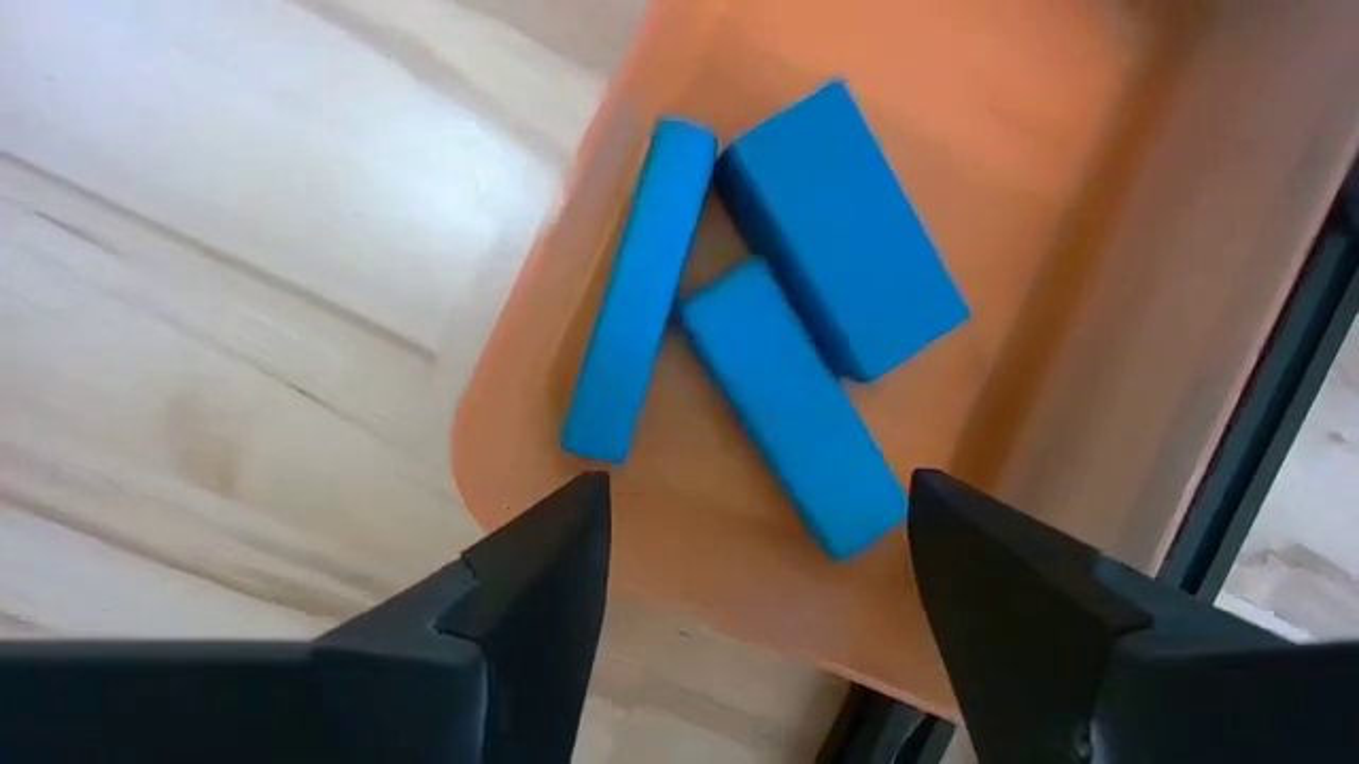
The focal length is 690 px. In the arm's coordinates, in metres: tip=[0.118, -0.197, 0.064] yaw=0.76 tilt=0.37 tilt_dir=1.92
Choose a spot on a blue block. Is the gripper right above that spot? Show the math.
Blue block: at (810, 189)
Going straight down, the gripper lands at: (690, 451)
Error right in the image ≈ 0.021 m
Error up in the image ≈ 0.060 m
Image right, in the arm's axes = (cos(yaw), sin(yaw)) = (cos(0.76), sin(0.76)) = (0.725, 0.689)
Image up, in the arm's axes = (-sin(yaw), cos(yaw)) = (-0.689, 0.725)
Move = error right × image right + error up × image up = 0.021 × (0.725, 0.689) + 0.060 × (-0.689, 0.725) = (-0.026, 0.058) m
New position = tip + move = (0.118, -0.197) + (-0.026, 0.058) = (0.092, -0.139) m
Length of the move = √((-0.026)² + 0.058²) = 0.064 m
Lined up (within 0.02 m)? 0.064 ≥ 0.02, so no
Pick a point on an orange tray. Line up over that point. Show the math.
Orange tray: at (992, 81)
Going straight down, the gripper lands at: (690, 451)
Error right in the image ≈ 0.082 m
Error up in the image ≈ 0.099 m
Image right, in the arm's axes = (cos(yaw), sin(yaw)) = (cos(0.76), sin(0.76)) = (0.725, 0.689)
Image up, in the arm's axes = (-sin(yaw), cos(yaw)) = (-0.689, 0.725)
Move = error right × image right + error up × image up = 0.082 × (0.725, 0.689) + 0.099 × (-0.689, 0.725) = (-0.009, 0.128) m
New position = tip + move = (0.118, -0.197) + (-0.009, 0.128) = (0.109, -0.069) m
Length of the move = √((-0.009)² + 0.128²) = 0.128 m
Lined up before moving (within 0.02 m)? 0.128 ≥ 0.02, so no
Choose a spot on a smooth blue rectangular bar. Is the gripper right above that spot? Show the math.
Smooth blue rectangular bar: at (667, 194)
Going straight down, the gripper lands at: (690, 451)
Error right in the image ≈ -0.008 m
Error up in the image ≈ 0.060 m
Image right, in the arm's axes = (cos(yaw), sin(yaw)) = (cos(0.76), sin(0.76)) = (0.725, 0.689)
Image up, in the arm's axes = (-sin(yaw), cos(yaw)) = (-0.689, 0.725)
Move = error right × image right + error up × image up = -0.008 × (0.725, 0.689) + 0.060 × (-0.689, 0.725) = (-0.047, 0.038) m
New position = tip + move = (0.118, -0.197) + (-0.047, 0.038) = (0.071, -0.159) m
Length of the move = √((-0.047)² + 0.038²) = 0.060 m
Lined up (within 0.02 m)? 0.060 ≥ 0.02, so no
